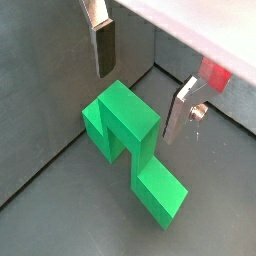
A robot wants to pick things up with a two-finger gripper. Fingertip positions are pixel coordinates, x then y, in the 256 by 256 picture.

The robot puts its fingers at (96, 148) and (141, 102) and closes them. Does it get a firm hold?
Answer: Yes

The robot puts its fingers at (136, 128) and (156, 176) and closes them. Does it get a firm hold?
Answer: No

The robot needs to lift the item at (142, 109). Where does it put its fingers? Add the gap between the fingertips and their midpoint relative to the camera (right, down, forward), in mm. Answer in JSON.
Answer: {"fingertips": [[128, 168], [161, 134]], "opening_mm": 49, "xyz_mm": [23, 17, 170]}

